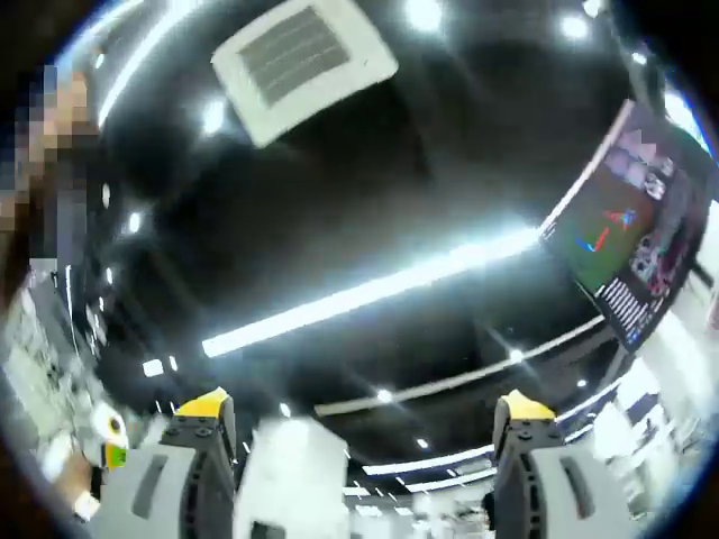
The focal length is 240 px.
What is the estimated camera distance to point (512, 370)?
100.59 inches

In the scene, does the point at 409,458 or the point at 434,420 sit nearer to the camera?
the point at 434,420

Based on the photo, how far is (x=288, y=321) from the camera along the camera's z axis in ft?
6.20

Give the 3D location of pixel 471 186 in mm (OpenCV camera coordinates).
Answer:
(815, -735, 1538)

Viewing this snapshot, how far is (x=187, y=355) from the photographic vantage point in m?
3.00

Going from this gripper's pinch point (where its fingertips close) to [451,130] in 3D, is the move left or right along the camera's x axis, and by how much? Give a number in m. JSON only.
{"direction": "right", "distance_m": 0.619}

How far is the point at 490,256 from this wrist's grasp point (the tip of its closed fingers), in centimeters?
161.0

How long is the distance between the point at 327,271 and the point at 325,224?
427 millimetres

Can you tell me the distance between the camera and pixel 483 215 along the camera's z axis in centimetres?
162.6

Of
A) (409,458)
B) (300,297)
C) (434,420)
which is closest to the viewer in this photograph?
(300,297)

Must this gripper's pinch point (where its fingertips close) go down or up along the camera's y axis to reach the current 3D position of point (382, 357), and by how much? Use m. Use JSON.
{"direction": "down", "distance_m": 0.791}

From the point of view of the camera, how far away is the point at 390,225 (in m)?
1.81

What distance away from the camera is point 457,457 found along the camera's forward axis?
356.0 centimetres

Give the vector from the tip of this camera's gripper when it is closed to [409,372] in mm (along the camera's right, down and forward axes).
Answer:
(553, 1008, 2564)

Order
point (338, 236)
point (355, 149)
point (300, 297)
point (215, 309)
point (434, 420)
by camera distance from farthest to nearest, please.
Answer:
point (434, 420), point (215, 309), point (300, 297), point (338, 236), point (355, 149)

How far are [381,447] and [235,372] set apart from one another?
9.906 feet

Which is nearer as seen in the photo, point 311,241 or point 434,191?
point 434,191

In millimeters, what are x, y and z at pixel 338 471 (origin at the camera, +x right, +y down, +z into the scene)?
(-359, 2769, 2694)

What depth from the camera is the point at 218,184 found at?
5.743 feet

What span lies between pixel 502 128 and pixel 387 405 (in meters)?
3.56

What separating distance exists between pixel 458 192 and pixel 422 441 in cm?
408.2

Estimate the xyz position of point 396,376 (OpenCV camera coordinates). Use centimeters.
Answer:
(41.0, 114.3, 275.7)

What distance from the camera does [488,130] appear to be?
128.3cm

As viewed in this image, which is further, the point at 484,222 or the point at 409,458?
the point at 409,458

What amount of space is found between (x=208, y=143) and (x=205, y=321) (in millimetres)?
2195

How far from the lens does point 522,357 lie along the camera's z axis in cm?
217.7

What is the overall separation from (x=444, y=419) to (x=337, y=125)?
402.5 cm
